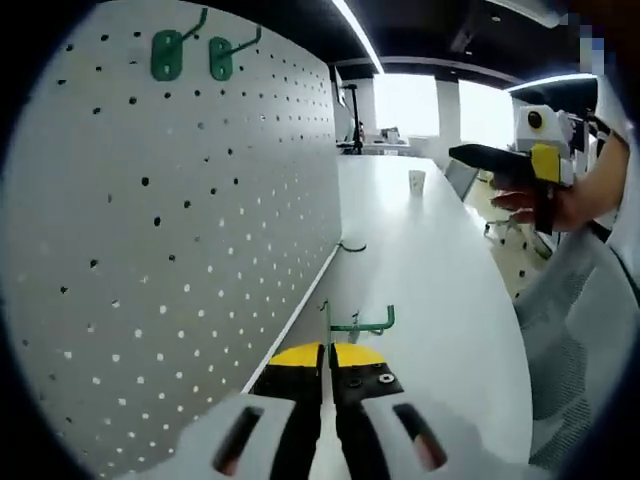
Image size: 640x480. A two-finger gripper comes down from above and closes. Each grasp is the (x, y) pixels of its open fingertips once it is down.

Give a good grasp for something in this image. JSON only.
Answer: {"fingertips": [[326, 338], [400, 335]]}

